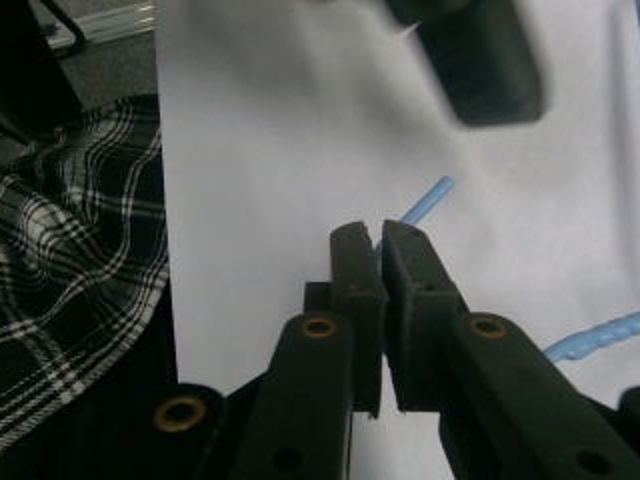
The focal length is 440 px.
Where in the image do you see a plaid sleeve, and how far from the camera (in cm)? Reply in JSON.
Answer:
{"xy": [21, 301], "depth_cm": 19.5}

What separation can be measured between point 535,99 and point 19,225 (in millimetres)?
245

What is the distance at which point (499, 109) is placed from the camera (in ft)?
0.384

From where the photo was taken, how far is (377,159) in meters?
0.167

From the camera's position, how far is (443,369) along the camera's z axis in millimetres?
70

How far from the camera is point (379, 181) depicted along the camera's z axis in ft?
0.537

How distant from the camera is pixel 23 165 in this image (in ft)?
0.936

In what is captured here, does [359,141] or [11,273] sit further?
[11,273]

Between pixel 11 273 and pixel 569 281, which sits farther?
pixel 11 273

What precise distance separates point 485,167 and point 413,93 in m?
0.043

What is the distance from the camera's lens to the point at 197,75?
188mm

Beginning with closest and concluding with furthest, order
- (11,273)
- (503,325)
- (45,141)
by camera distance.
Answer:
(503,325)
(11,273)
(45,141)

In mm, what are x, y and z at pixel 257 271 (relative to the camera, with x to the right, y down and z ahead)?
(-22, 11, 156)

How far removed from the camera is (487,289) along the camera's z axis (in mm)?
146

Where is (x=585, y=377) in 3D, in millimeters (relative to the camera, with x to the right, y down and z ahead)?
(82, 42, 131)

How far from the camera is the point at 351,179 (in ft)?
0.541

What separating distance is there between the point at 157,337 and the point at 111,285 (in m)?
0.042

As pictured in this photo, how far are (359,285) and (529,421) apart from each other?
0.120 ft
